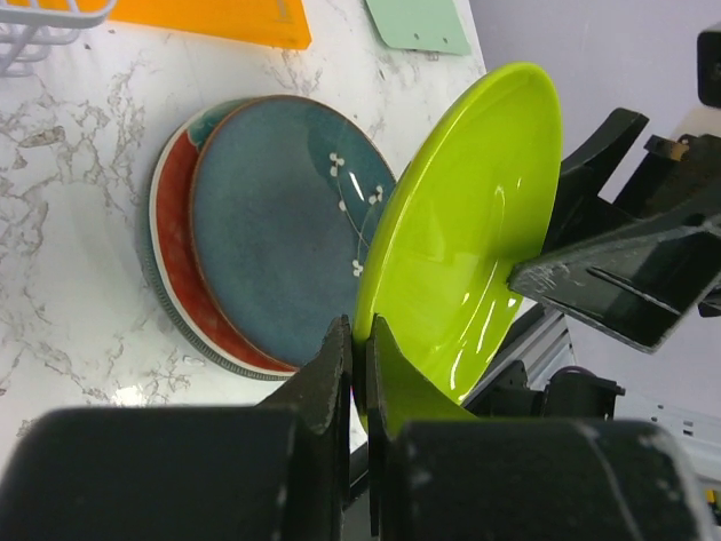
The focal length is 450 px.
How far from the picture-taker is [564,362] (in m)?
0.778

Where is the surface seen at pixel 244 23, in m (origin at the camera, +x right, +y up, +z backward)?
(-0.097, 0.207, -0.375)

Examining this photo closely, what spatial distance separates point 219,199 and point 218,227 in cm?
1.9

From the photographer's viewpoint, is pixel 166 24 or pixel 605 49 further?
pixel 605 49

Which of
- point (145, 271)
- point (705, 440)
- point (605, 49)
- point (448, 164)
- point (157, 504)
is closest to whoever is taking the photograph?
point (157, 504)

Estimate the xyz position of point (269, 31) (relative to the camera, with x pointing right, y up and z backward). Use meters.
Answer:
(-0.079, 0.208, -0.388)

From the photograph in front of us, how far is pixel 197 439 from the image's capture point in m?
0.033

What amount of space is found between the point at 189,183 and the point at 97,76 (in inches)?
3.81

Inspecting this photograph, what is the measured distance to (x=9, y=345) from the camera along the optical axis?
24.5cm

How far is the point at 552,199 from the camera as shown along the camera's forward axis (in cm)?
21.6

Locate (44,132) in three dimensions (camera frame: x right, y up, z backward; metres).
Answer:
(-0.191, 0.083, -0.270)

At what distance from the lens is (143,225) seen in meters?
0.304

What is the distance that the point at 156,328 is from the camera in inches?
11.85

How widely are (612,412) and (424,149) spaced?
457 millimetres

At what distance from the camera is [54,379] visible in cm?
25.7

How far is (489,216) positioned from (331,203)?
0.667 feet

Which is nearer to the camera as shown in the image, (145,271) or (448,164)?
(448,164)

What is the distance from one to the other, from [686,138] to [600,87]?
50.8 cm

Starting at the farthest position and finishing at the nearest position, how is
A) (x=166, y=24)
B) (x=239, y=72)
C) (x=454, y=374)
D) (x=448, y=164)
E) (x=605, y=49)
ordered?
(x=605, y=49) > (x=239, y=72) > (x=166, y=24) > (x=454, y=374) > (x=448, y=164)

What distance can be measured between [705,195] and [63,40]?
36.8 cm

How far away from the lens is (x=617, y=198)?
27.0cm

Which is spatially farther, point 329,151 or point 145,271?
point 329,151

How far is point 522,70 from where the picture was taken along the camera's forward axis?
15.0 centimetres
